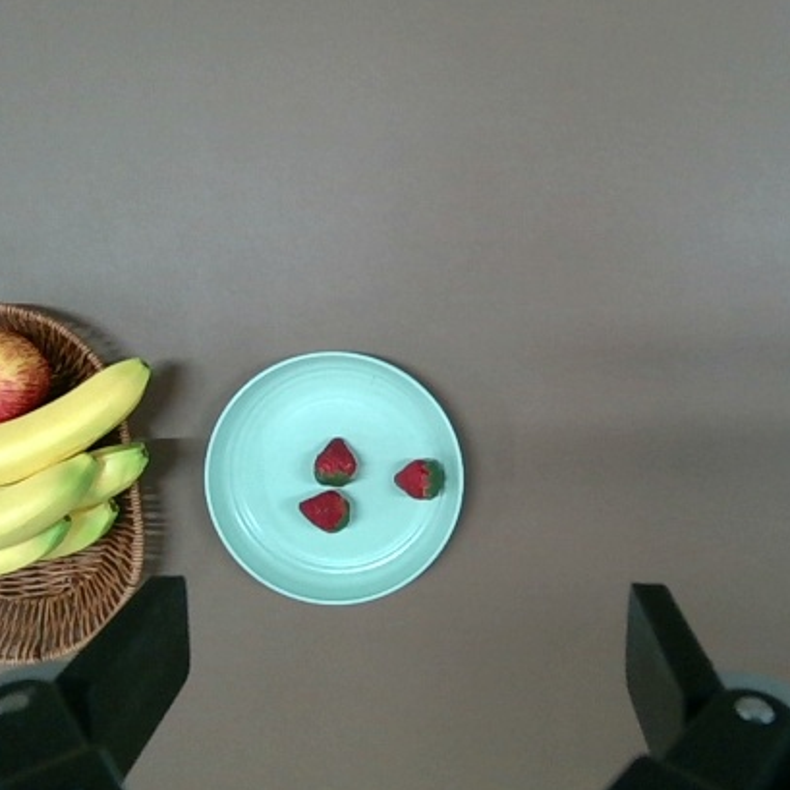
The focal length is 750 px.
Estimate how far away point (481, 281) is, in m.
0.59
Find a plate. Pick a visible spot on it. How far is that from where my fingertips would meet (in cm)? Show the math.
Where the fingertips would meet: pixel (409, 625), depth ~ 16.4 cm
Plate: pixel (265, 431), depth ~ 58.8 cm
Forward = object depth - fingertip depth = 58.8 - 16.4 = 42.4 cm
Right of the fingertips ~ -13.9 cm
Down from the fingertips ~ 0.8 cm
Distance = sqrt(forward**2 + right**2 + down**2) = sqrt(42.4**2 + (-13.9)**2 + 0.8**2) = 44.6 cm
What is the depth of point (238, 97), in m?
0.57
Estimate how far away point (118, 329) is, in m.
0.58
